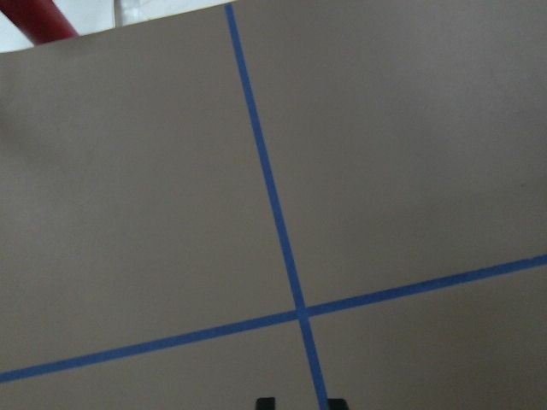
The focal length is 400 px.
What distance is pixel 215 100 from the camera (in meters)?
0.466

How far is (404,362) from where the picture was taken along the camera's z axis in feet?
1.235

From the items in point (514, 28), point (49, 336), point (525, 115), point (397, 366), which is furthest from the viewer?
point (514, 28)

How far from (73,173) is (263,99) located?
0.234m

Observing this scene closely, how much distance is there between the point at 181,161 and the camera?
44.7 cm

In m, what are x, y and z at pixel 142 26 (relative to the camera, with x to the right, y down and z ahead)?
(-0.166, -0.227, 0.500)

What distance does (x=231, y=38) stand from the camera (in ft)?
1.600

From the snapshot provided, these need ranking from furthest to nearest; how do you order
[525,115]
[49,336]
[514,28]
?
[514,28] → [525,115] → [49,336]

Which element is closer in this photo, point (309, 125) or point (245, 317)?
point (245, 317)

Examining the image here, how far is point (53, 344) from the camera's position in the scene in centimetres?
40.2

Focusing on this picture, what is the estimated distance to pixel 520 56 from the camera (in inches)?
17.99

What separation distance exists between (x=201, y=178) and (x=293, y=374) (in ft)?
0.737

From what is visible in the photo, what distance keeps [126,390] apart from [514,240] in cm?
41.3

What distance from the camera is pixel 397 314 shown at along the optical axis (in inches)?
15.30

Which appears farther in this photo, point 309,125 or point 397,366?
point 309,125

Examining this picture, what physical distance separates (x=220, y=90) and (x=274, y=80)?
6.6 centimetres

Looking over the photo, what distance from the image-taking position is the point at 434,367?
1.226ft

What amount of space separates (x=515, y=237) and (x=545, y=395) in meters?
0.148

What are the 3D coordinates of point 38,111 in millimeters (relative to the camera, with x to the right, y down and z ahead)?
(-284, -116, 477)

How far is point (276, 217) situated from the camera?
1.387 feet

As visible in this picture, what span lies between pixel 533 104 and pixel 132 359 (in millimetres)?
505

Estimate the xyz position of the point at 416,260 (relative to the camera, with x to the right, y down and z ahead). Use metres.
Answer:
(0.144, 0.054, 0.401)

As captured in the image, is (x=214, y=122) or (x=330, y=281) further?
(x=214, y=122)
